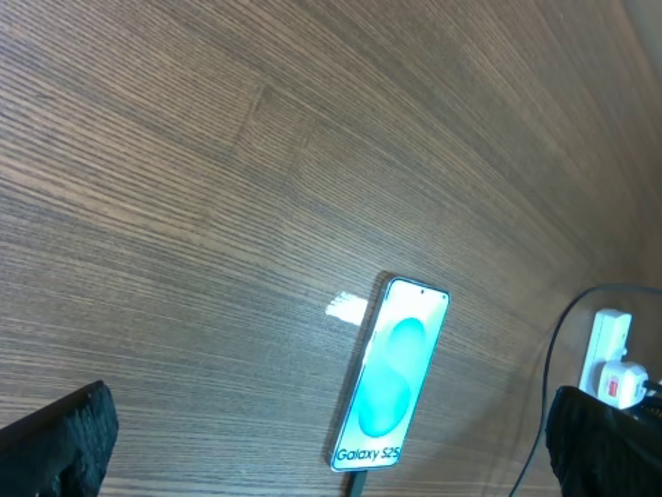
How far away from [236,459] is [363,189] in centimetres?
18.7

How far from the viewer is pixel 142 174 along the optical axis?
0.21 metres

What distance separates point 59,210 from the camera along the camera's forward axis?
198mm

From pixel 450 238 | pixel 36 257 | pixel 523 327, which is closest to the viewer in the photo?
pixel 36 257

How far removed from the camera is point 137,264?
8.70 inches

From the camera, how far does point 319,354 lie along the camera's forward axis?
0.30 m

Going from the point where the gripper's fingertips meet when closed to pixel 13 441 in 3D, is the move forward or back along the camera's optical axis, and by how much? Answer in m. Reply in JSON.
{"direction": "back", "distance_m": 0.028}

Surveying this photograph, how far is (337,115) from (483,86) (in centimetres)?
14.3

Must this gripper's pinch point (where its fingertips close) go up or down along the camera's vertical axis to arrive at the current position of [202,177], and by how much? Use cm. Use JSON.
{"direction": "up", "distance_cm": 7.1}

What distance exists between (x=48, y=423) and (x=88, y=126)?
0.529 feet

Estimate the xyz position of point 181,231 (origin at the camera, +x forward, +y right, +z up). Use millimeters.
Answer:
(231, -77, 9)

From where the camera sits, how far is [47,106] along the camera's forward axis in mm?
189

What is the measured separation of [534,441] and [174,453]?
421 mm

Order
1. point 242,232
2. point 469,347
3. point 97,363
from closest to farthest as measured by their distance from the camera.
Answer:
point 97,363 < point 242,232 < point 469,347

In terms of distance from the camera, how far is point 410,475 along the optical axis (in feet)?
1.25

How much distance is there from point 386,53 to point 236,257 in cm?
16.1

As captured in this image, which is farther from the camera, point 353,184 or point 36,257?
point 353,184

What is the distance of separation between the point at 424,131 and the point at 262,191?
5.21 inches

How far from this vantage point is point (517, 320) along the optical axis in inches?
17.09

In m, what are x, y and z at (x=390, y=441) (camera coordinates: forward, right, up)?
(0.343, 0.046, -0.148)

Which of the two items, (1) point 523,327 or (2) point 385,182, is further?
(1) point 523,327

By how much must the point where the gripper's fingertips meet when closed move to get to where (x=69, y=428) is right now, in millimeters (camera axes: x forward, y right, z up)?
(-16, -47, 2)

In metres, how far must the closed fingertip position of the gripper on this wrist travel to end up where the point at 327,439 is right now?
0.24

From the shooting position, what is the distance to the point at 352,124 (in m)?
0.28

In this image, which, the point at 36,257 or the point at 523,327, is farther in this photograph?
the point at 523,327

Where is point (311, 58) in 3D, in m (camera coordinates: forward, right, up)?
(0.255, -0.011, 0.108)

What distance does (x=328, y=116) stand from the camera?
0.27m
